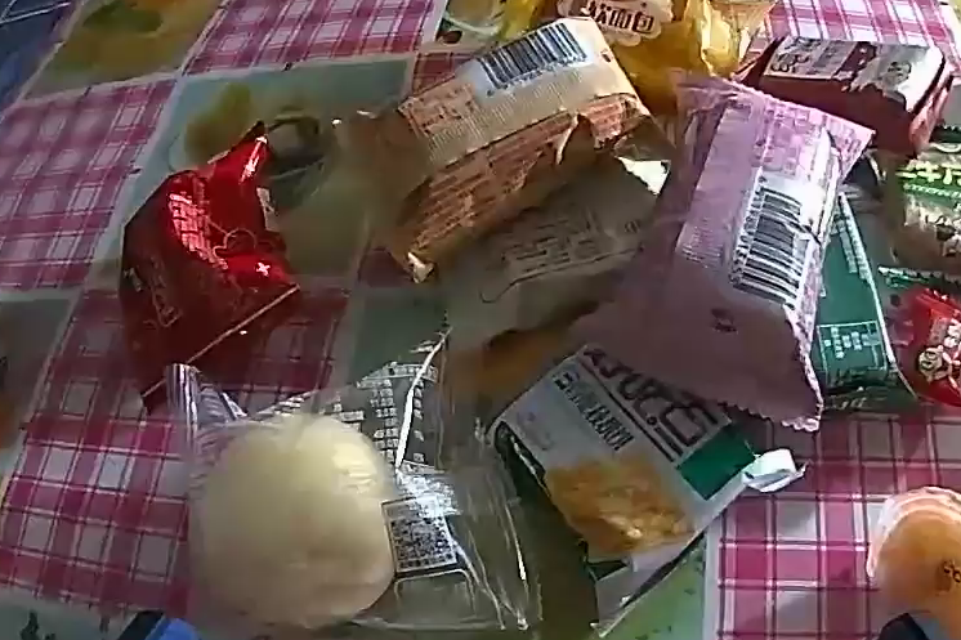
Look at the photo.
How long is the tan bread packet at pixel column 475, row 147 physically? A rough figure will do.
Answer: approximately 3 inches
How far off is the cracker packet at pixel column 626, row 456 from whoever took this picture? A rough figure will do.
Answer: approximately 8 inches
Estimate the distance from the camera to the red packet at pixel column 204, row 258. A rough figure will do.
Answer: approximately 9 inches
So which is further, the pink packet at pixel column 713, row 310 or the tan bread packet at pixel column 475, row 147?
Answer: the tan bread packet
